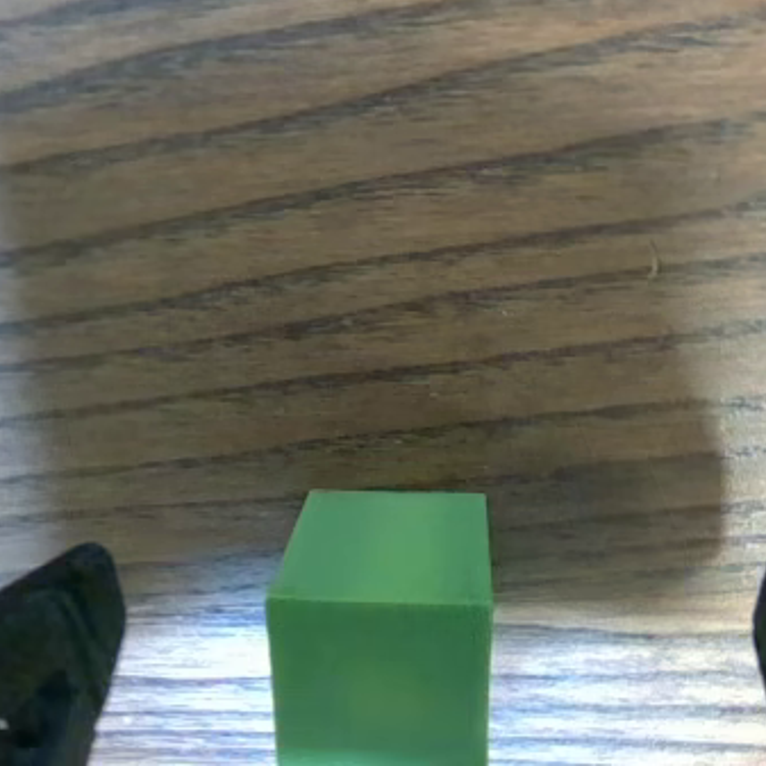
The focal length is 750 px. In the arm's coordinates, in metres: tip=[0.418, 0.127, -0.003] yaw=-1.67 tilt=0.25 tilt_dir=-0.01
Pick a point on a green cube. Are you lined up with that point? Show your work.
Green cube: at (380, 617)
Spot straight below the gripper: (428, 593)
Gap right in the image ≈ -0.005 m
Gap up in the image ≈ 0.004 m
Image right, in the arm's axes = (cos(yaw), sin(yaw)) = (cos(-1.67), sin(-1.67)) = (-0.099, -0.995)
Image up, in the arm's axes = (-sin(yaw), cos(yaw)) = (0.995, -0.099)
Move = gap right × image right + gap up × image up = -0.005 × (-0.099, -0.995) + 0.004 × (0.995, -0.099) = (0.004, 0.005) m
Target = tip + move = (0.418, 0.127) + (0.004, 0.005) = (0.422, 0.132) m
Length of the move = √(0.004² + 0.005²) = 0.006 m
Lined up (within 0.02 m)? 0.006 < 0.02, so yes
